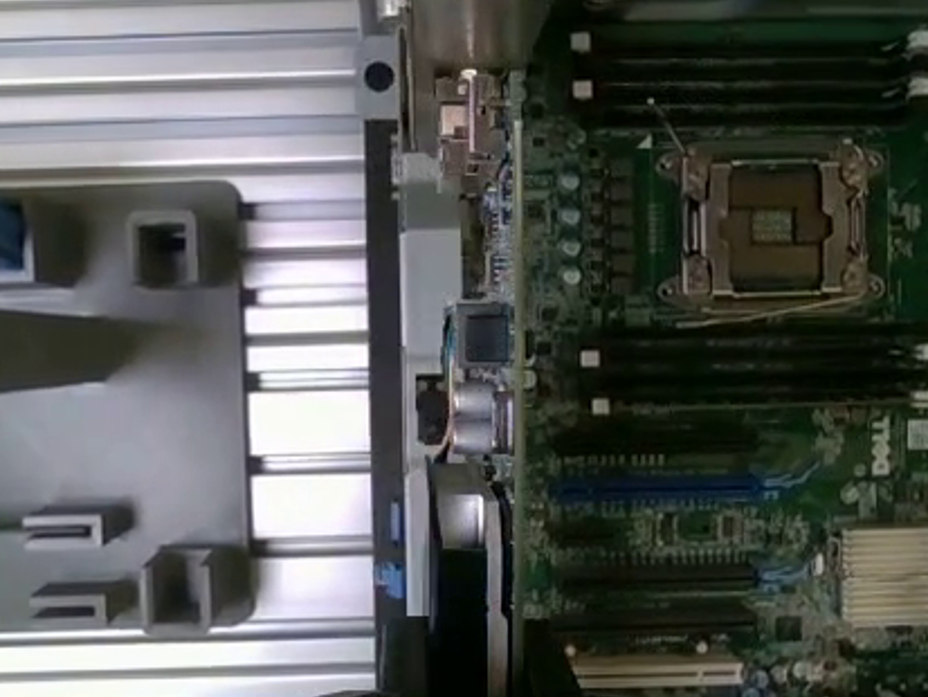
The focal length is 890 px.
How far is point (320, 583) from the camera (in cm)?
42.0
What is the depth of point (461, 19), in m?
0.150
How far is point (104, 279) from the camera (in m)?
0.408
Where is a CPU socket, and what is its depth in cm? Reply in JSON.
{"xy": [774, 212], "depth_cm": 39.2}
